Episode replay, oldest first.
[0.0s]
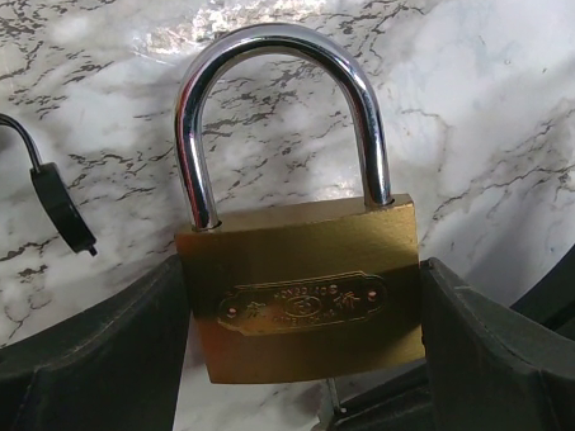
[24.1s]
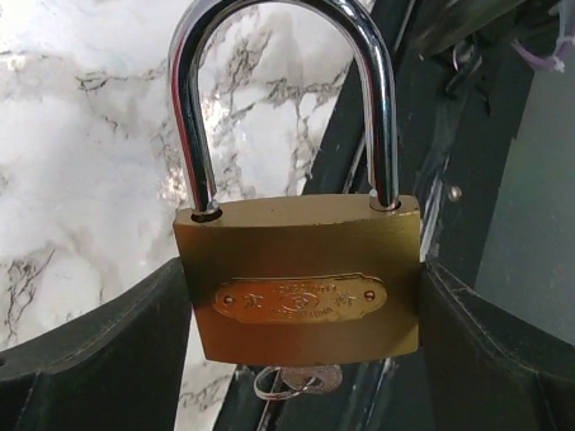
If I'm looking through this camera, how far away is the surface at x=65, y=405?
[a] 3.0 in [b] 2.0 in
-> [a]
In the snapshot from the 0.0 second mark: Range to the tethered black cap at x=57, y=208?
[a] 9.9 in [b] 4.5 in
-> [b]
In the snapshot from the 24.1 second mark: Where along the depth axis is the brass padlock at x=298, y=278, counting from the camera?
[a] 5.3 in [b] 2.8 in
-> [a]
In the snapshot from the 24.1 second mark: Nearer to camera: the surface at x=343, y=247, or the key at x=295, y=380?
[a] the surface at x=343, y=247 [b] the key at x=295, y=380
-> [a]
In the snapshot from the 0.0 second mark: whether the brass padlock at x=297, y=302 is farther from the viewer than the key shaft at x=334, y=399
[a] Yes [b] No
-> [b]
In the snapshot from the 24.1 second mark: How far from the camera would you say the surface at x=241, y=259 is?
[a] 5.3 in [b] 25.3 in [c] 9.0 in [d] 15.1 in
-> [a]
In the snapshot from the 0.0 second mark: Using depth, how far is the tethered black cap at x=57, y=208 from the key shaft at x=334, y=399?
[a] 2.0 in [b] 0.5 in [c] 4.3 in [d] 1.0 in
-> [c]
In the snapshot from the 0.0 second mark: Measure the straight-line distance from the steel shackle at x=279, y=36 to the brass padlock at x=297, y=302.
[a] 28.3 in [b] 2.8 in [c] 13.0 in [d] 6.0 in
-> [b]
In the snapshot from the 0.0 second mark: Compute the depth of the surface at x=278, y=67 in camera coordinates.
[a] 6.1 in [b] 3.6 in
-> [a]
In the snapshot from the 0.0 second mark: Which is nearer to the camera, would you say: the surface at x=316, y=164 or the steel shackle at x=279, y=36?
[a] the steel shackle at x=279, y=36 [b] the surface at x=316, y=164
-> [a]
